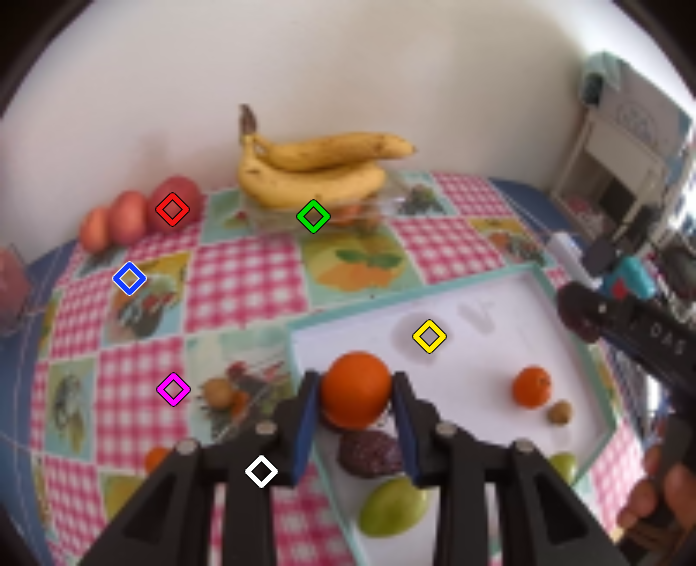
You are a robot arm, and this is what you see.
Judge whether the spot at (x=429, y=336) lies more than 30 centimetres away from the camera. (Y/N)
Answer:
N
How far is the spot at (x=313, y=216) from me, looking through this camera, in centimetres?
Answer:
25.1 centimetres
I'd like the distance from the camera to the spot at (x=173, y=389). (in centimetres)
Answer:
18.7 centimetres
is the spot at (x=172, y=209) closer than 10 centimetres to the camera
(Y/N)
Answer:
N
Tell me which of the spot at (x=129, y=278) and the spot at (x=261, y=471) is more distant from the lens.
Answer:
the spot at (x=129, y=278)
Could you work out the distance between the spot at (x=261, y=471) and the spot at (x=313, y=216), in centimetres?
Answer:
23.5 centimetres
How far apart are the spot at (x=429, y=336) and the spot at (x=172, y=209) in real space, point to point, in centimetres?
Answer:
32.8 centimetres
